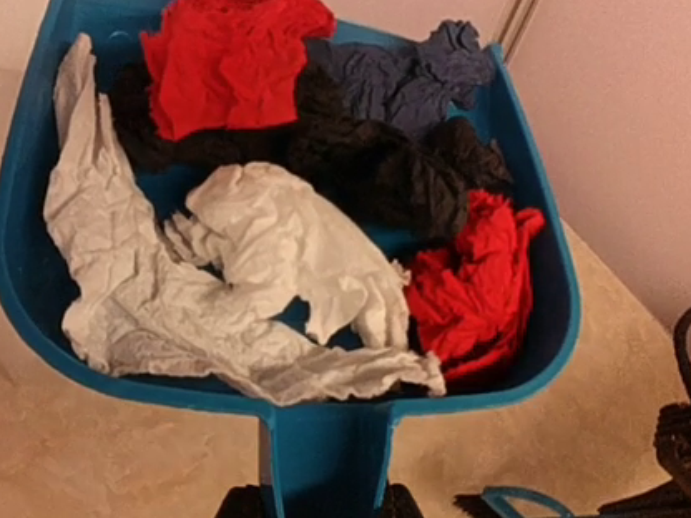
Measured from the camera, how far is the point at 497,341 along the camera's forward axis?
0.117 m

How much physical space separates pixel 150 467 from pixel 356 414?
0.347m

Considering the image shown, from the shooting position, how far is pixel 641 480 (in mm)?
503

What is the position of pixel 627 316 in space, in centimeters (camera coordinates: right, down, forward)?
(34.7, 7.4, 66.8)

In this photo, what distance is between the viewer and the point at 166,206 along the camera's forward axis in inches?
4.56

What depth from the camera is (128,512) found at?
356mm

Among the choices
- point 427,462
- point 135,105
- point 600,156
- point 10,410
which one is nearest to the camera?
point 135,105

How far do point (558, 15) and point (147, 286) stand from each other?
0.825 meters

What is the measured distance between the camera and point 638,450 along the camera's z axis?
528 mm

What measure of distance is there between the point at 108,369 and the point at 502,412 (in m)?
0.479

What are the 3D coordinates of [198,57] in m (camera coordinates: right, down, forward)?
(-0.028, -0.039, 0.106)

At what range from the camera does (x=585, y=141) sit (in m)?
0.782

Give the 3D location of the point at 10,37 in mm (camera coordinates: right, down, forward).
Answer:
(-229, -150, 336)

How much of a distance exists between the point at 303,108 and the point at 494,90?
64 mm

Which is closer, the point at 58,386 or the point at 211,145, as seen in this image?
the point at 211,145

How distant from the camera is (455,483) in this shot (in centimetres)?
45.1

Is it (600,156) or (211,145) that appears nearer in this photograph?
(211,145)

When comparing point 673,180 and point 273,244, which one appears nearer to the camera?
point 273,244

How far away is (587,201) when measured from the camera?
2.642ft

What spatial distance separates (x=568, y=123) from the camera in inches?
31.41

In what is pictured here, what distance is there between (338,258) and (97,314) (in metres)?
0.043

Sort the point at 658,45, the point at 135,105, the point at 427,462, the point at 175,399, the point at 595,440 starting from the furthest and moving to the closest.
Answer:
the point at 658,45 > the point at 595,440 > the point at 427,462 > the point at 135,105 > the point at 175,399
